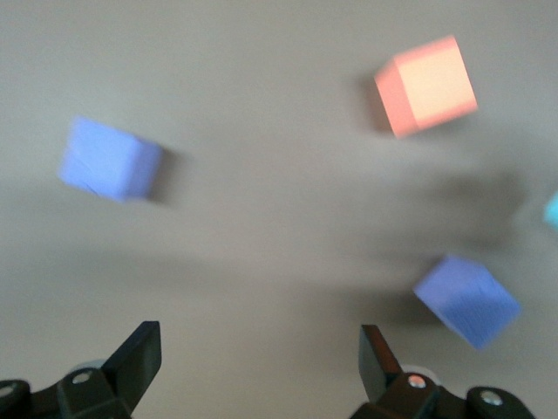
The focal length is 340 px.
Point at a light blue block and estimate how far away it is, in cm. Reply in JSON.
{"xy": [459, 290], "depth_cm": 33.2}
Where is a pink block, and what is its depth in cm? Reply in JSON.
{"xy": [425, 89], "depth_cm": 29.5}
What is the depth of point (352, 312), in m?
0.383
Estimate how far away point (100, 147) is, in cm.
30.7
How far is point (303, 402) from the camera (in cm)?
39.0
